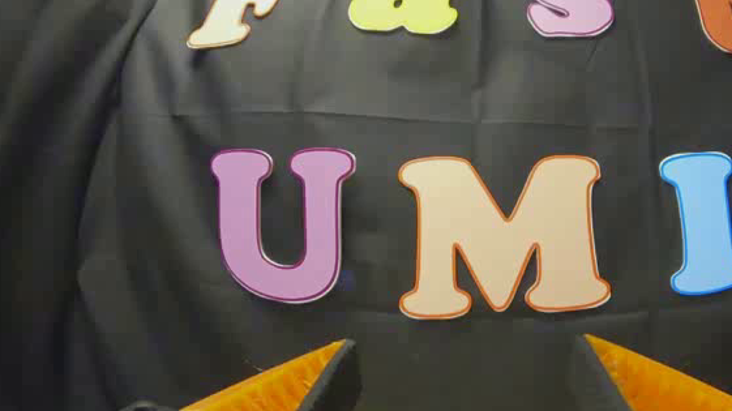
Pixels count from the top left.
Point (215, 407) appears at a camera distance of 9.6 cm.
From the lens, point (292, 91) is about 75.3 cm away.
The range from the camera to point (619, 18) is 63.2 cm.
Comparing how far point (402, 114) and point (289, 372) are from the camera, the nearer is point (289, 372).
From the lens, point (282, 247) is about 70.7 cm away.
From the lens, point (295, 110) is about 74.2 cm away.
